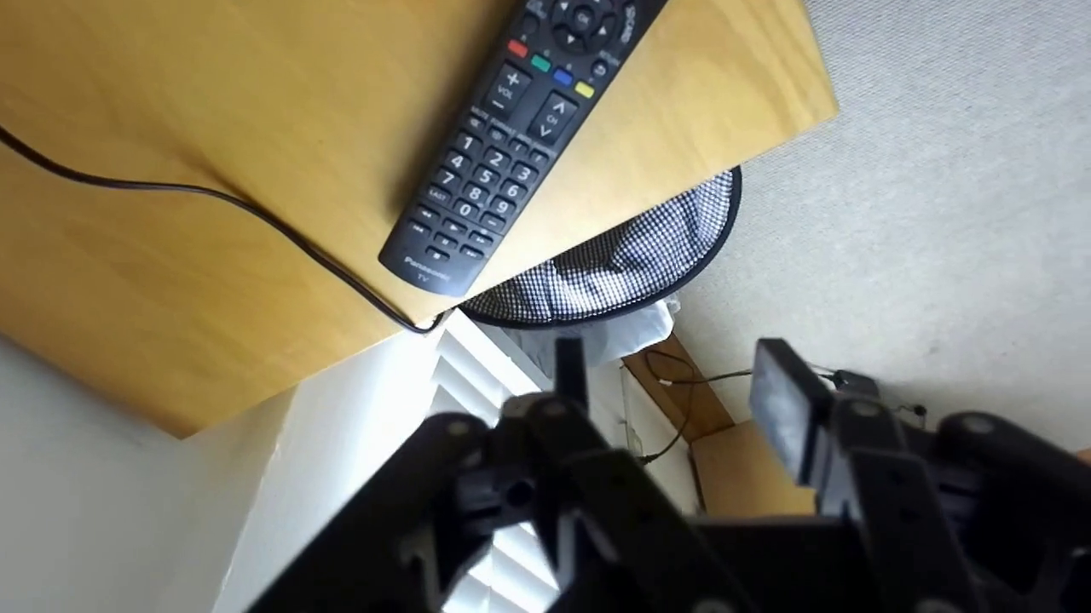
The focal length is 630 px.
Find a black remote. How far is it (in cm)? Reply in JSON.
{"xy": [569, 39], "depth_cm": 25.1}
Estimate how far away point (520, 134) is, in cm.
27.9
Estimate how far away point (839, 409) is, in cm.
12.5
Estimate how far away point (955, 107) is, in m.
1.078
